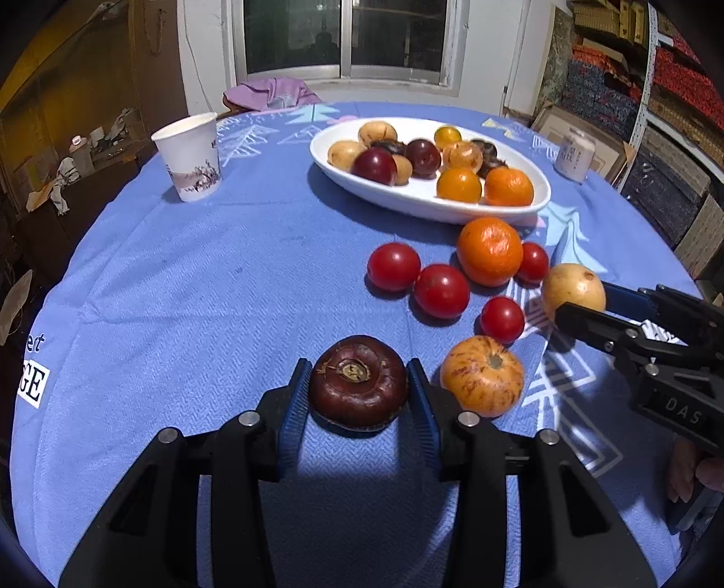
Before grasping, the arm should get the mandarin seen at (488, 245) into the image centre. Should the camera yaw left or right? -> Right
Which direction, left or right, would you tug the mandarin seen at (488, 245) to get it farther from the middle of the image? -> Right
